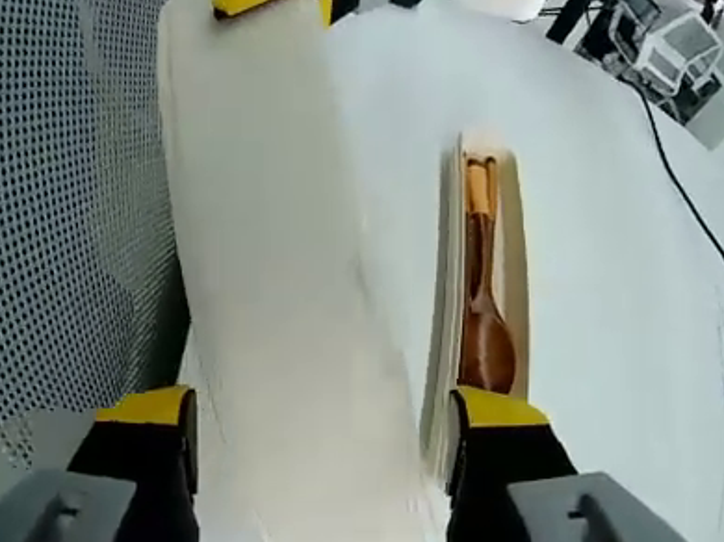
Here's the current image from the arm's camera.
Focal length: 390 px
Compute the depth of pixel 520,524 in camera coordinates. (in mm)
I'd estimate 54 mm.
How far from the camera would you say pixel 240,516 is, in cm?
15.6 cm.
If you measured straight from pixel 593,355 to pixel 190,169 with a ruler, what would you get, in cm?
About 29.2 cm, straight-line.
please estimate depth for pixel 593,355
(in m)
0.259 m or so.
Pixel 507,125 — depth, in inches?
About 13.4 in.
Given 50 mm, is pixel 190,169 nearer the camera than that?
nope
